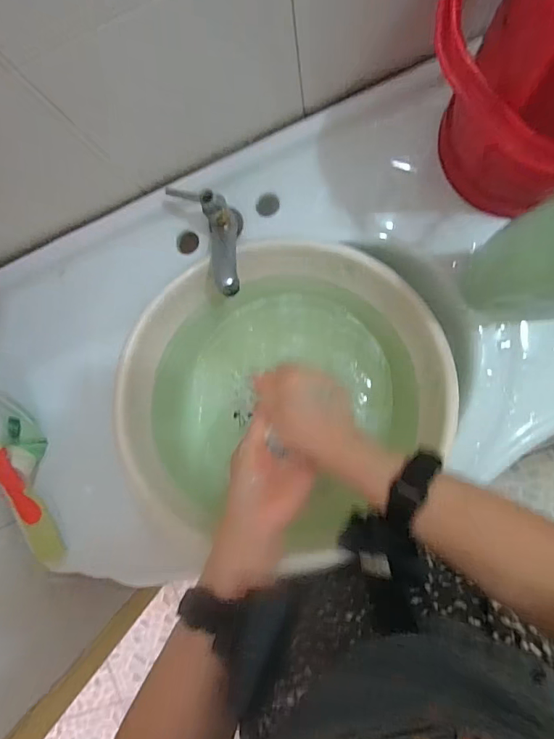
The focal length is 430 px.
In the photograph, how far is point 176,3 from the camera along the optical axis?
1.240ft

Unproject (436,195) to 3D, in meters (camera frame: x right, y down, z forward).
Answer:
(0.176, -0.191, 0.476)

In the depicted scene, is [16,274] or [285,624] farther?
[16,274]

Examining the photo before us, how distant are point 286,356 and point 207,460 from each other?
0.163m

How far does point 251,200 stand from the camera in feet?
1.619

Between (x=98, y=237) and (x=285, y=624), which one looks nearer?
(x=285, y=624)

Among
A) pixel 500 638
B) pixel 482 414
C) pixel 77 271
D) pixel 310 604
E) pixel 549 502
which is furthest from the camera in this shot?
pixel 549 502

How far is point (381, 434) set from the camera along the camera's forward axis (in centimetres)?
52.4

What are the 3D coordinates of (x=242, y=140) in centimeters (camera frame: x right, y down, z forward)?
(-3.8, -25.3, 48.0)

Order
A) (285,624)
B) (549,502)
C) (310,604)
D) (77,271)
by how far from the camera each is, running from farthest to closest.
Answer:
(549,502)
(77,271)
(310,604)
(285,624)

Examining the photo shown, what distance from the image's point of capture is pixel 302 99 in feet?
1.546

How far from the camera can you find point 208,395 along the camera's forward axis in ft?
1.807

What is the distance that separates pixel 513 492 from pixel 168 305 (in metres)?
1.180

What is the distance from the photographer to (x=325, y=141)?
484 mm

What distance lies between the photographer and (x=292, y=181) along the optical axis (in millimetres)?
492

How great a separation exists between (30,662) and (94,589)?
0.111 meters

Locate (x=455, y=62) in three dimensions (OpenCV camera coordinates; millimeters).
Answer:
(119, -205, 290)

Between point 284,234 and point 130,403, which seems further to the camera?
point 284,234

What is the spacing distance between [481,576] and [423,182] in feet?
1.285

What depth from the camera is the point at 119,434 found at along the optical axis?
1.391ft

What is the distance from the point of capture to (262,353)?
557 millimetres

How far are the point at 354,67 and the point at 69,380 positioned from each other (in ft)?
1.584

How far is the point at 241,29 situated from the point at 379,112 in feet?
0.535
